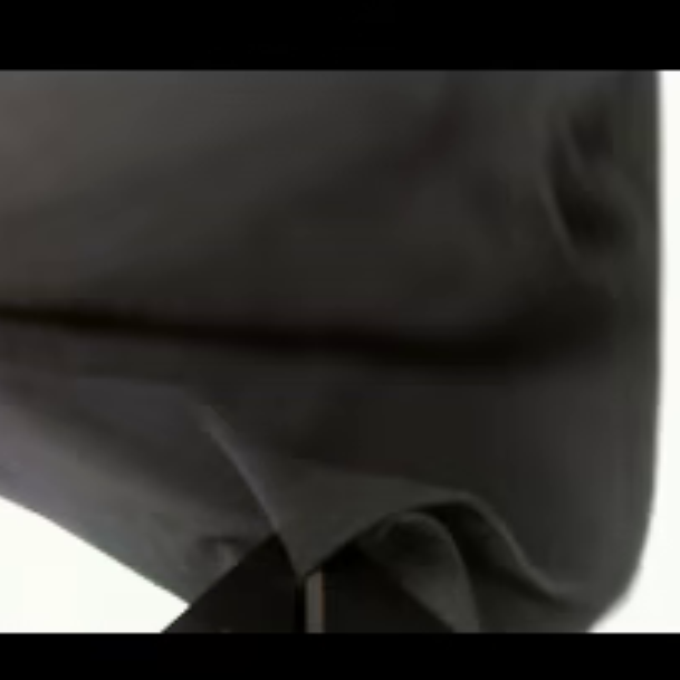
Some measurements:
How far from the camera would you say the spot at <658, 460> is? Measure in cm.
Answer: 20.0 centimeters.
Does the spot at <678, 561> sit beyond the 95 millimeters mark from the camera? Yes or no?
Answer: Yes.
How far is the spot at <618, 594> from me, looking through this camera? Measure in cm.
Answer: 21.3 centimeters.
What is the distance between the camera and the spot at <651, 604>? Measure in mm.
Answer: 208 millimeters.
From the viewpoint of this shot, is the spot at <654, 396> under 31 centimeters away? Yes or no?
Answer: Yes.
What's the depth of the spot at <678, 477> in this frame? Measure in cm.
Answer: 19.7 centimeters.
